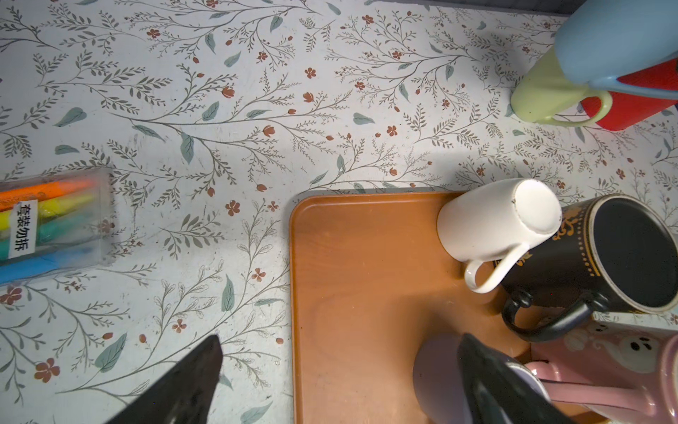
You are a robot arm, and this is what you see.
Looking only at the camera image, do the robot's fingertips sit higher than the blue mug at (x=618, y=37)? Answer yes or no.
No

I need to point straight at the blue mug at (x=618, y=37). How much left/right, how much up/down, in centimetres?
Right: 27.6 centimeters, up: 12.7 centimeters

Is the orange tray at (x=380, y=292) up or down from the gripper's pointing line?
Down

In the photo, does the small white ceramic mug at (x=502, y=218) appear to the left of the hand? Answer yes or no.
No

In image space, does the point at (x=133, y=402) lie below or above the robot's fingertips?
Below

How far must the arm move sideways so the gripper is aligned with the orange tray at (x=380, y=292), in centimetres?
Right: 5.1 centimeters

